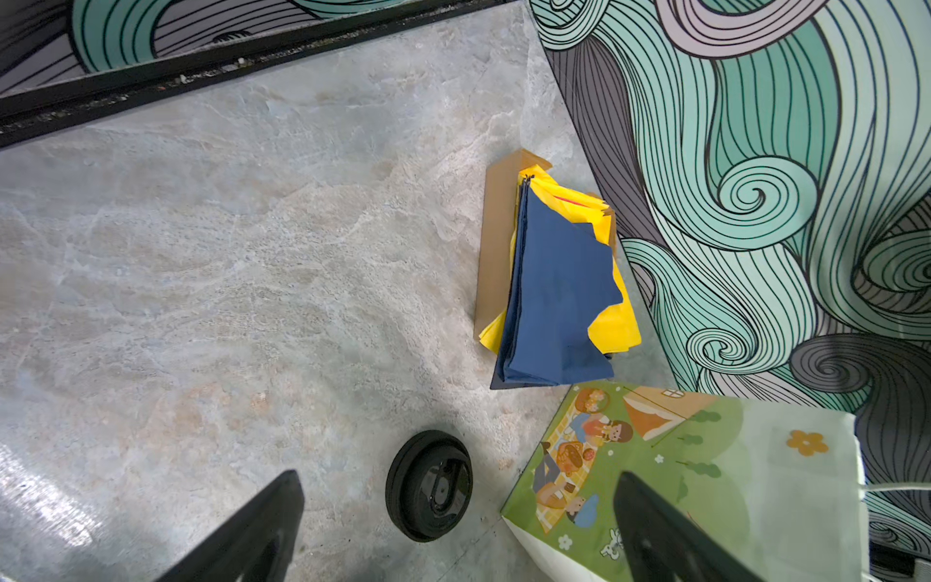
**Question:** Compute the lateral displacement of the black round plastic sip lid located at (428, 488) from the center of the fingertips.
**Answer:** 0.025 metres left

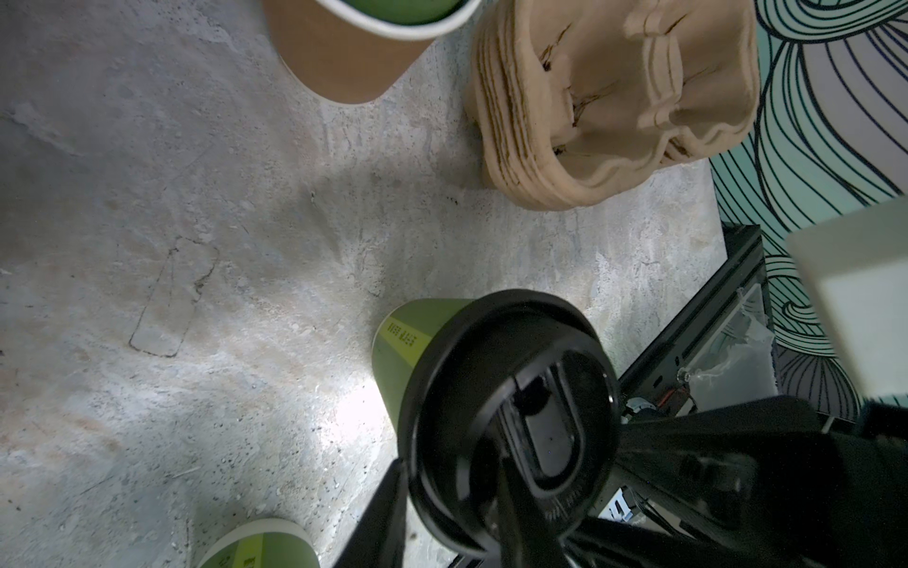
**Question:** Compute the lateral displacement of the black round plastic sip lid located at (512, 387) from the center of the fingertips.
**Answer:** 0.019 metres right

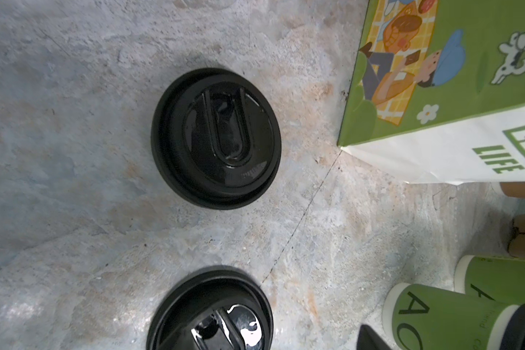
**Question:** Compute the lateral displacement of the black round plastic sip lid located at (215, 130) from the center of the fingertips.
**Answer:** 0.035 metres left

